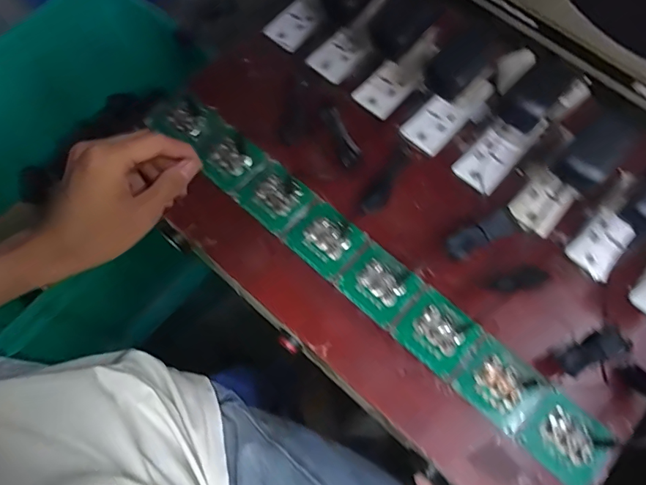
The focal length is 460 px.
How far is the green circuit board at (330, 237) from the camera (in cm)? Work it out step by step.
Endpoints: (302, 219), (350, 260)
Real size ≈ 6.4 cm
Size in pixels = √((350 - 302)² + (260 - 219)²) = 63 px
Depth = focal length × real size / size in pixels = 460 × 6.4 / 63 = 46.7 cm
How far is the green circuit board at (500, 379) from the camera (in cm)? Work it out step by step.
Endpoints: (469, 360), (532, 410)
Real size ≈ 7.4 cm
Size in pixels = √((532 - 469)² + (410 - 360)²) = 80 px
Depth = focal length × real size / size in pixels = 460 × 7.4 / 80 = 42.5 cm
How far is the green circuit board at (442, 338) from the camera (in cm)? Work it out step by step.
Endpoints: (409, 308), (465, 356)
Real size ≈ 7.0 cm
Size in pixels = √((465 - 409)² + (356 - 308)²) = 74 px
Depth = focal length × real size / size in pixels = 460 × 7.0 / 74 = 43.5 cm
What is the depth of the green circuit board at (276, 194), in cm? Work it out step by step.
Endpoints: (253, 178), (299, 219)
Real size ≈ 6.4 cm
Size in pixels = √((299 - 253)² + (219 - 178)²) = 62 px
Depth = focal length × real size / size in pixels = 460 × 6.4 / 62 = 47.5 cm
